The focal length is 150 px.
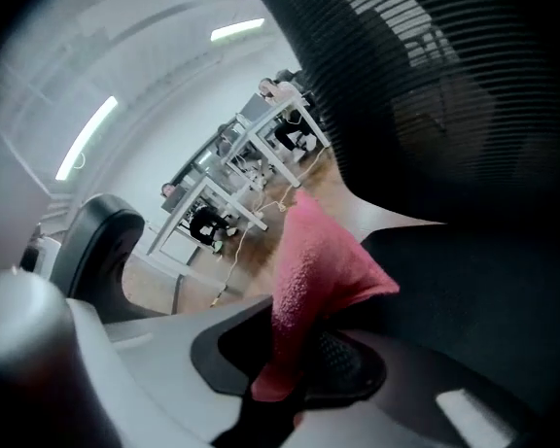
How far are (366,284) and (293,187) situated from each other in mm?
1600

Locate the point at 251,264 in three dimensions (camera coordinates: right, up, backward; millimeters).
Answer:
(-252, -354, -1244)

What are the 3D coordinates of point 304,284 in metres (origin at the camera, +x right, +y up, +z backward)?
(0.013, -0.034, -0.077)

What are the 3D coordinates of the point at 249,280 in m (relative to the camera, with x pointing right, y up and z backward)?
(-0.251, -0.453, -1.132)

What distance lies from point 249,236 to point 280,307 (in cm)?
158.1

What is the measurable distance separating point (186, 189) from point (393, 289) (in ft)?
6.813

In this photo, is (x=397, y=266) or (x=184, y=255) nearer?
(x=397, y=266)

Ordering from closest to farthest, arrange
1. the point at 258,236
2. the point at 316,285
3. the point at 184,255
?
1. the point at 316,285
2. the point at 258,236
3. the point at 184,255

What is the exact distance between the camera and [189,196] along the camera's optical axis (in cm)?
105.9

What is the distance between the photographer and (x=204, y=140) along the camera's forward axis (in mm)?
2903

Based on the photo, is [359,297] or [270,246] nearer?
[359,297]

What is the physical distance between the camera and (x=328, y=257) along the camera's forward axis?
8.2 cm

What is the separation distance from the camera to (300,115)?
1.444 m

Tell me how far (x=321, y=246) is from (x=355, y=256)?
0.028 m

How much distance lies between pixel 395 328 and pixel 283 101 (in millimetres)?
1790

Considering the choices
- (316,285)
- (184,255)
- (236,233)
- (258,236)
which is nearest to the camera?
(316,285)

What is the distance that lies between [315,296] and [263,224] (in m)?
1.347

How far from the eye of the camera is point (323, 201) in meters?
1.053

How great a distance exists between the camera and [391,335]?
0.073m

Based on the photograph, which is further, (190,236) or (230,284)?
(190,236)

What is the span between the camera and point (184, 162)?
2.837 meters

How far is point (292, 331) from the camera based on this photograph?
0.075m

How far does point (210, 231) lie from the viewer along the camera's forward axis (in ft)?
8.019
